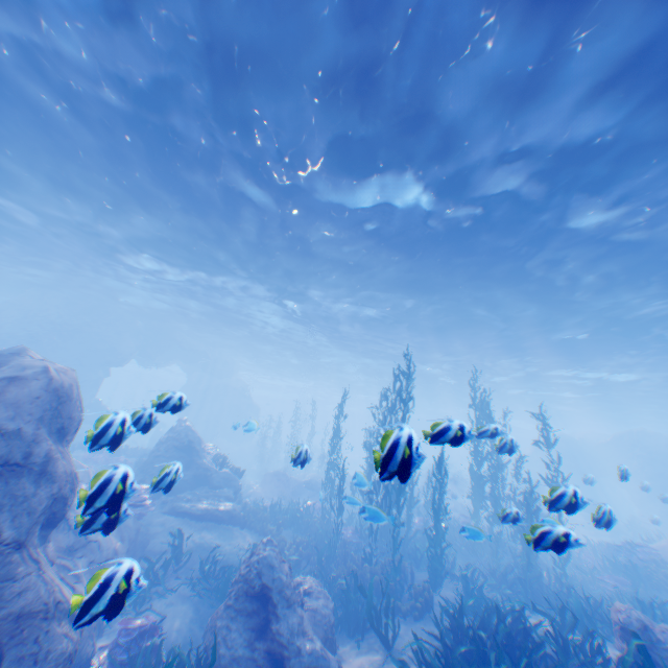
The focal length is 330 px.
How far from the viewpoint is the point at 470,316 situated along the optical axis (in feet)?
64.8

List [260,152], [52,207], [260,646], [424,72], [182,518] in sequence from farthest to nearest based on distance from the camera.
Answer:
[52,207]
[182,518]
[260,152]
[424,72]
[260,646]

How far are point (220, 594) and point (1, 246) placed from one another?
23.1 m

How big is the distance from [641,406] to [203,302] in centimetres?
4471

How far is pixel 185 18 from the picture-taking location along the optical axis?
7145 millimetres

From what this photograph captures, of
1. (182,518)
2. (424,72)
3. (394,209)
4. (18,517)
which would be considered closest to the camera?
(18,517)

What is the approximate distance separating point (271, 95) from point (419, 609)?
1463 centimetres

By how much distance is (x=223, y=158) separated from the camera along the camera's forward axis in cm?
1073

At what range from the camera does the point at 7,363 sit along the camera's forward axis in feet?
24.0

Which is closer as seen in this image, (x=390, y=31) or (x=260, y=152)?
(x=390, y=31)

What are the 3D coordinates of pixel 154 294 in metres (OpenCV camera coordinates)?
(-12.80, -2.80, 23.88)

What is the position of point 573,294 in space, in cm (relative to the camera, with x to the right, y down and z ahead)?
(1127, -184, 1572)

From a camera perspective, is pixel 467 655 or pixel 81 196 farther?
pixel 81 196

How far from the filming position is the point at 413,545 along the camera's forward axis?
1518 cm

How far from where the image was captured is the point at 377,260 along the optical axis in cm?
1528

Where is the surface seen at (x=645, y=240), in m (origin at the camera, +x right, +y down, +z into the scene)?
(10.81, -3.24, 11.59)

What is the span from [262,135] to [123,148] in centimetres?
500

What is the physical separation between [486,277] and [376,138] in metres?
8.87

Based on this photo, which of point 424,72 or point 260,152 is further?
point 260,152

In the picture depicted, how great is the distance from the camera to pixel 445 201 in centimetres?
1119

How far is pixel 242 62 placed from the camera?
7.84 meters

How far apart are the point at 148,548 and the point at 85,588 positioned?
429 cm

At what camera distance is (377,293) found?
18.6 m
